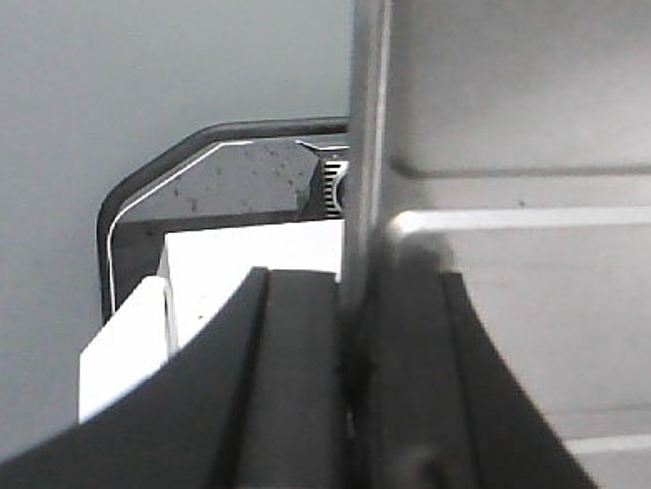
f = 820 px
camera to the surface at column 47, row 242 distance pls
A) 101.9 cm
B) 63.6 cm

A)

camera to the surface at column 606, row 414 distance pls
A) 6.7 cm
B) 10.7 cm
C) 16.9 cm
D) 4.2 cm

C)

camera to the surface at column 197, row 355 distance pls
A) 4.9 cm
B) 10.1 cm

B)

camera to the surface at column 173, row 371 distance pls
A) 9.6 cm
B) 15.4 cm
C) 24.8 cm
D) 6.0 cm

A)

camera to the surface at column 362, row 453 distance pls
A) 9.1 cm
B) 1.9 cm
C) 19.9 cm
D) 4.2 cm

A)

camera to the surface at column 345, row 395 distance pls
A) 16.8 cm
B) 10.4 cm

B)

